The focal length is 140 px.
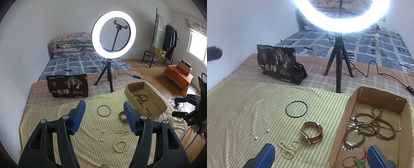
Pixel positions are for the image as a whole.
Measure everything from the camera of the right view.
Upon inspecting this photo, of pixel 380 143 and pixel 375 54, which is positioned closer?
pixel 380 143

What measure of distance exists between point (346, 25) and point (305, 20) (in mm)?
933

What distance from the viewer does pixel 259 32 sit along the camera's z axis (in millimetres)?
839

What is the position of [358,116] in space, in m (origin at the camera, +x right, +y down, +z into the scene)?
(0.138, 0.090, 0.365)

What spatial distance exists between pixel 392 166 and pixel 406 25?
5.696 ft

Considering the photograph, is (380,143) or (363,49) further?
(363,49)

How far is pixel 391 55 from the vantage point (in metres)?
0.756

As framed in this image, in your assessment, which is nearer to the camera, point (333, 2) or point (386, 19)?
point (333, 2)

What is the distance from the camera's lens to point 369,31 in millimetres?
1064

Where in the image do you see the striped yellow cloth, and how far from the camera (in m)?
(234, 113), 0.434 m

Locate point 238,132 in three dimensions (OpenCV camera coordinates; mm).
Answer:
(-229, 141, 367)

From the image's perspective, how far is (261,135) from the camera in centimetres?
35.2

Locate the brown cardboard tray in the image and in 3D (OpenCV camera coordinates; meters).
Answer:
(409, 131), at (0.243, 0.107, 0.257)

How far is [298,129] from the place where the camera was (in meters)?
0.361

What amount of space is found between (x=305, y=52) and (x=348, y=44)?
0.319 meters

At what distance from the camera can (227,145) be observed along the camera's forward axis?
0.329 metres

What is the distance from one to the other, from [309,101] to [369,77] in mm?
280

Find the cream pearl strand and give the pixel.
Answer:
(289, 148)

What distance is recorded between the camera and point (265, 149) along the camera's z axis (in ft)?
0.307

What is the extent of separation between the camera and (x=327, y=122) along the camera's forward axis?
1.211 ft
